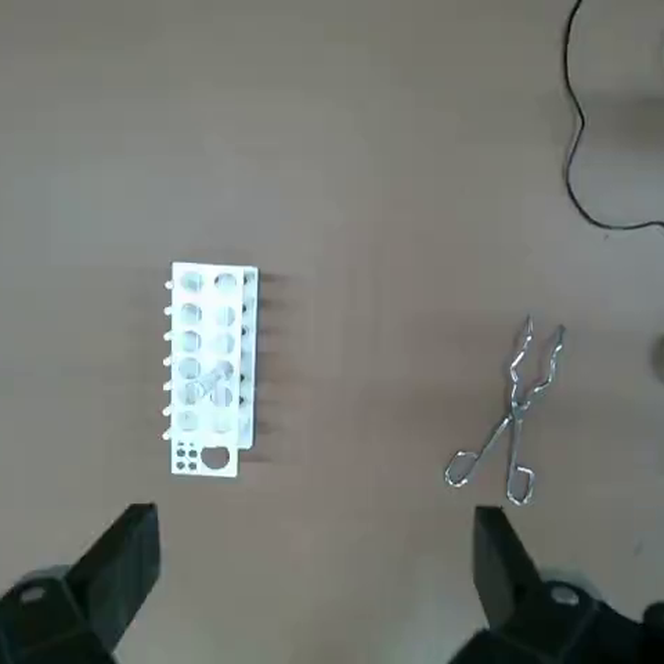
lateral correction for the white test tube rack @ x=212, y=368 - Left
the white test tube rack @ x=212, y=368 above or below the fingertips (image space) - Above
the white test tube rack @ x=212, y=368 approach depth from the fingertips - 39.1 cm
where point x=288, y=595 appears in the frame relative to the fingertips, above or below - Below
